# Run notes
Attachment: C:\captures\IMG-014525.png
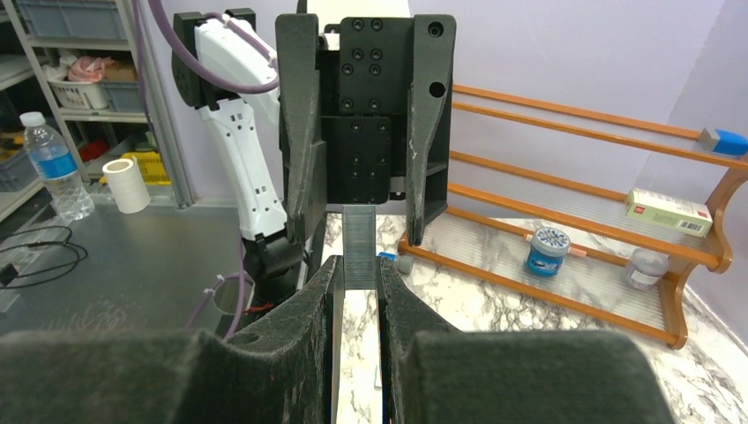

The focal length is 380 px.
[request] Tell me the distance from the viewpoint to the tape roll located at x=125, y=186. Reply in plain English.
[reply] Depth: 80.2 centimeters.
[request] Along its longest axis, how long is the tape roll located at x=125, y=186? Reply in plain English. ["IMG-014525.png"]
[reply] It measures roughly 11.6 centimeters.
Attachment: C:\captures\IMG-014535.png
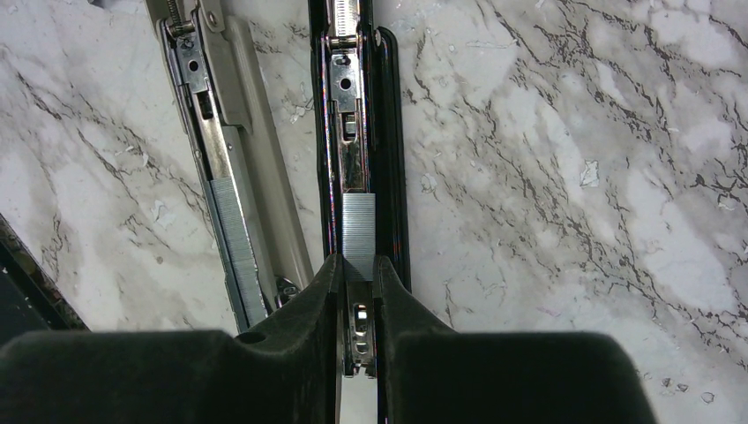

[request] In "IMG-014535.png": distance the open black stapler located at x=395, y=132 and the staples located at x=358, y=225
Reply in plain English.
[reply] Close to 4.7 centimeters.
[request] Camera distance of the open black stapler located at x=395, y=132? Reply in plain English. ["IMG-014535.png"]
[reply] About 16.5 centimeters.
